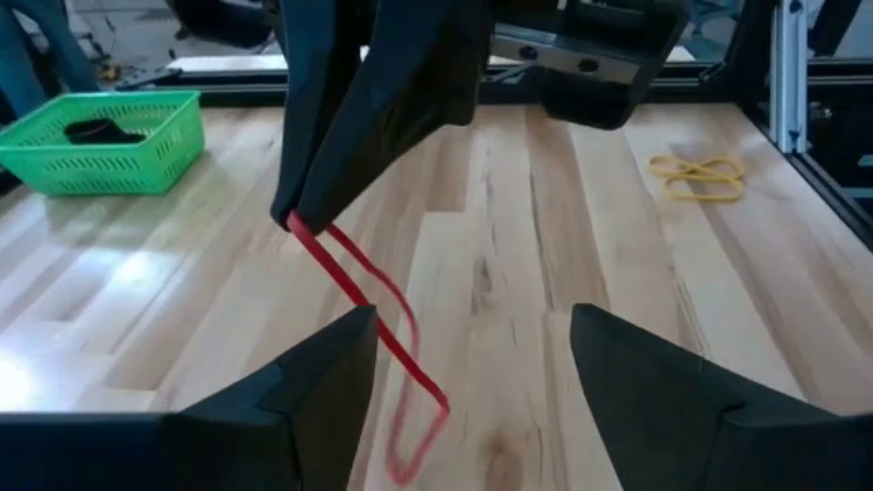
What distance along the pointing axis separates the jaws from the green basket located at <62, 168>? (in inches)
11.3 in

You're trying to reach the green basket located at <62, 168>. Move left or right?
Left

